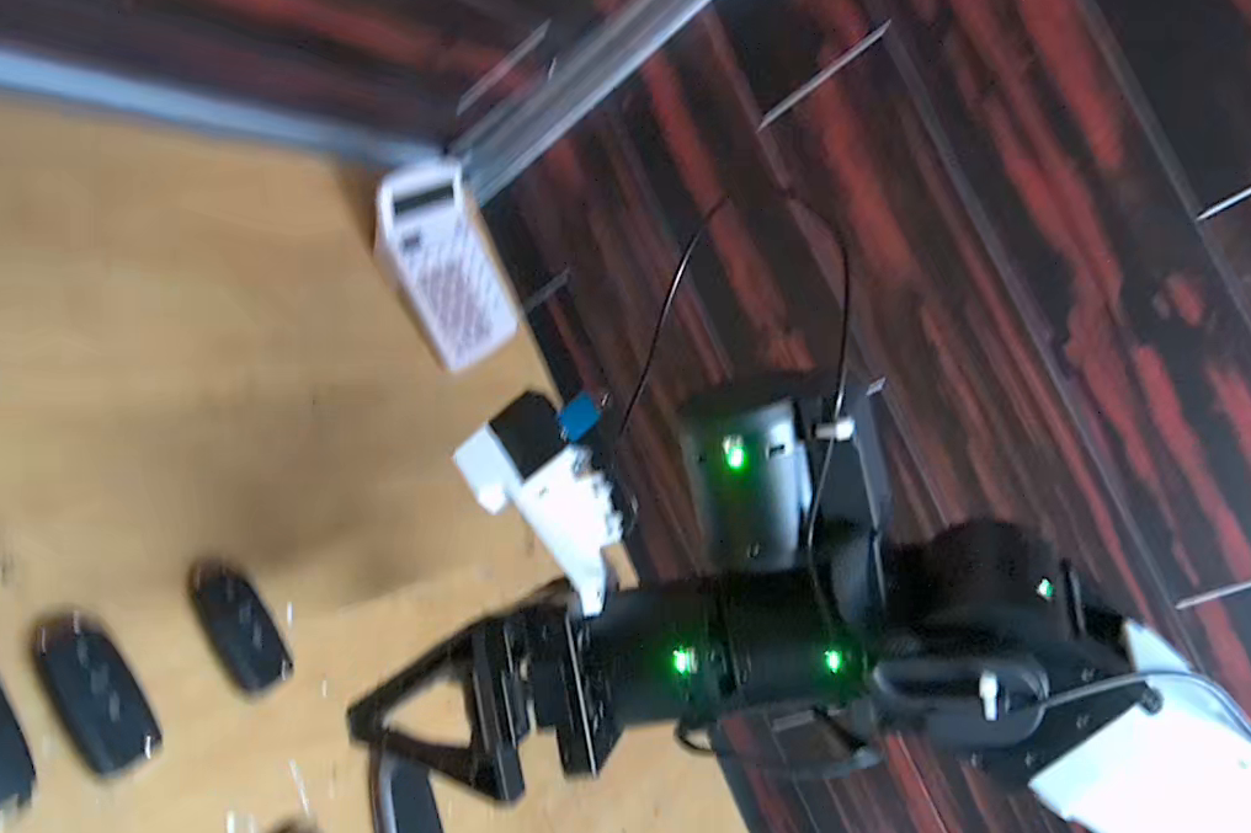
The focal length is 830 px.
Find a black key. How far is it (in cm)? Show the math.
Location: (86, 676)
Edge pixels: (56, 617), (132, 765)
Size in pixels = sqrt((132 - 56)^2 + (765 - 617)^2) = 166 px
Real size: about 7.2 cm
Distance from the camera = focal length * real size / size in pixels = 830 * 7.2 / 166 = 36.0 cm
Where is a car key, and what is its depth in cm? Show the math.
Location: (234, 614)
Edge pixels: (208, 563), (271, 687)
Size in pixels = sqrt((271 - 208)^2 + (687 - 563)^2) = 139 px
Real size: about 7.1 cm
Distance from the camera = focal length * real size / size in pixels = 830 * 7.1 / 139 = 42.4 cm
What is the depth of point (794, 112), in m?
0.67
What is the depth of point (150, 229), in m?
0.52
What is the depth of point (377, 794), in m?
0.48
